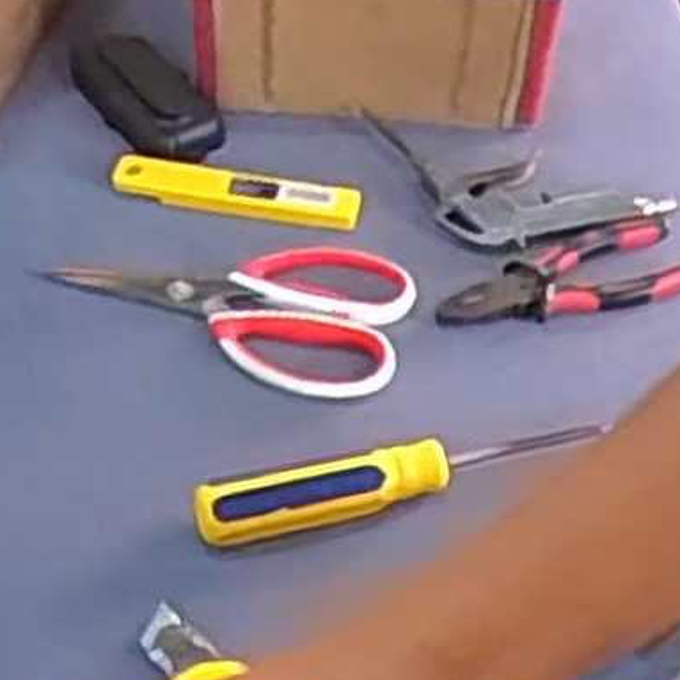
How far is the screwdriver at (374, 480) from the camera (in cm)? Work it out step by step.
Edges: (193, 520), (599, 436)
Physical span across the line of sight ≈ 19.0 cm
Apparent span = √((599 - 193)² + (520 - 436)²) = 415 px
Focal length ≈ 1370 px
Distance from the camera = focal length × physical span / apparent span = 1370 × 19.0 / 415 = 62.7 cm
